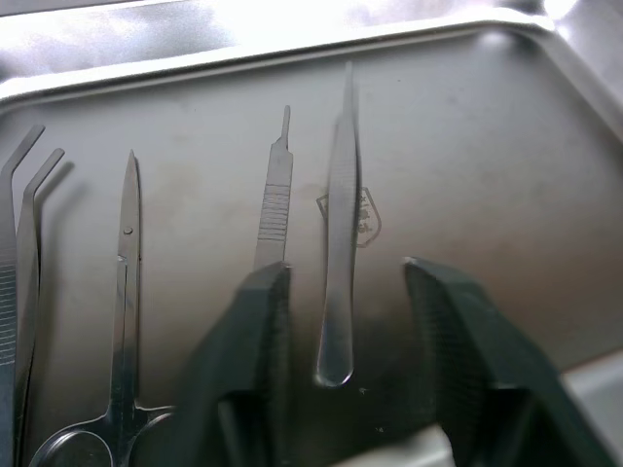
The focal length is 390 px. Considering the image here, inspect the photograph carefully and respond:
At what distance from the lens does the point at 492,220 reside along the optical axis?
135 millimetres

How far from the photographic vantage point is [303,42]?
6.39 inches

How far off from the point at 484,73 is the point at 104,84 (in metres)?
0.161

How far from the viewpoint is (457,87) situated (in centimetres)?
16.5

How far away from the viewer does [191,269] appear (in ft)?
0.397

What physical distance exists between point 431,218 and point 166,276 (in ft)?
0.304

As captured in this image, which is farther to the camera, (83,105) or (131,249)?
(83,105)

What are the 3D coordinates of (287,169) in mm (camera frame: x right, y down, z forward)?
(-9, -21, 132)

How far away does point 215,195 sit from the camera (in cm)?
13.2

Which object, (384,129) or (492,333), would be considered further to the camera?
(384,129)

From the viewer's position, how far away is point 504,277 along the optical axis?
0.411 feet

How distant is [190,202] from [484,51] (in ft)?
0.497

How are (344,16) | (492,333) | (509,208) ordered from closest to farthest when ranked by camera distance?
(492,333)
(509,208)
(344,16)

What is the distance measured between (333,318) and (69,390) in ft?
0.236

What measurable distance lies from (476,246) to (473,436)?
78 millimetres

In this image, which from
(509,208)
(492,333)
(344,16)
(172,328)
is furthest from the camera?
(344,16)

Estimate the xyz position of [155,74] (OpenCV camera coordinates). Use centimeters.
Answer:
(-6.3, -6.3, 15.1)

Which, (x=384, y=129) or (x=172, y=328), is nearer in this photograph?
(x=172, y=328)

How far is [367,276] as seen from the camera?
0.380 feet

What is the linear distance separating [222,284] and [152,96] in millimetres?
85

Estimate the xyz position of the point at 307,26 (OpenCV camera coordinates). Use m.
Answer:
(-0.002, -0.089, 0.164)

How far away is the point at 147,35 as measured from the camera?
6.07 inches

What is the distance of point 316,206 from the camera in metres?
0.125
